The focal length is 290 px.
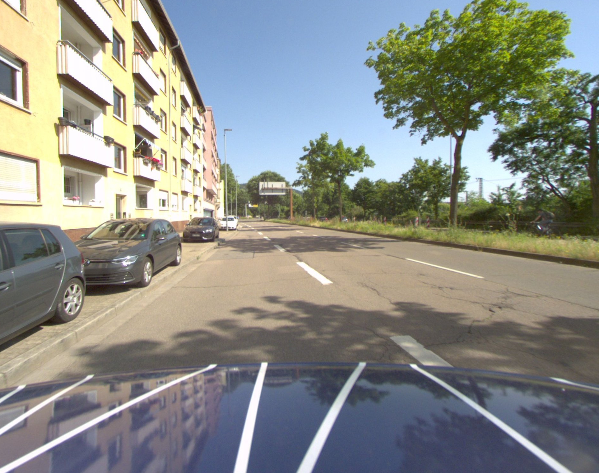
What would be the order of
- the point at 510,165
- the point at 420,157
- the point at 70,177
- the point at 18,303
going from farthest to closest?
the point at 420,157, the point at 510,165, the point at 70,177, the point at 18,303

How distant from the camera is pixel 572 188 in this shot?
23.8 metres

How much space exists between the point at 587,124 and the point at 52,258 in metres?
29.3

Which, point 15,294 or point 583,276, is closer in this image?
point 15,294

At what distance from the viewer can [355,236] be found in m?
19.7

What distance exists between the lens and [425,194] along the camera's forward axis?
1726 inches

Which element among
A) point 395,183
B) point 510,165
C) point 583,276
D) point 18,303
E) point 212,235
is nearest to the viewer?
point 18,303

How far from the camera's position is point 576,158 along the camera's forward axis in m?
21.5

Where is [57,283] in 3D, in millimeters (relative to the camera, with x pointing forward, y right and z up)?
(3602, -3287, -634)

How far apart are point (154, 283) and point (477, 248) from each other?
11.0 meters

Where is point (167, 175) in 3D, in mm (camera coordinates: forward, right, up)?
(19782, -9626, 4464)

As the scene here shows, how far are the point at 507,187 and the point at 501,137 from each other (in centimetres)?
1149

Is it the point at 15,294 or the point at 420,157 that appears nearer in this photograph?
the point at 15,294

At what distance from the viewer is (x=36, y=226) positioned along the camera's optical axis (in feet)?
26.3

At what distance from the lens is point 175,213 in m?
21.9

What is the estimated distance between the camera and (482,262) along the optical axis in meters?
9.43

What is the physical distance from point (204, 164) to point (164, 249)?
32.2m

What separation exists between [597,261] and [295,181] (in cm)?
3133

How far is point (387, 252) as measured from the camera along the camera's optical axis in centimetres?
1202

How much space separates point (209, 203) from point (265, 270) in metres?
37.1

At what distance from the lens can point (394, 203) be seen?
1949 inches

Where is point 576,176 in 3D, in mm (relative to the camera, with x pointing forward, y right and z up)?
(23626, 19934, 4481)

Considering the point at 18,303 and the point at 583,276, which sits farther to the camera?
the point at 583,276
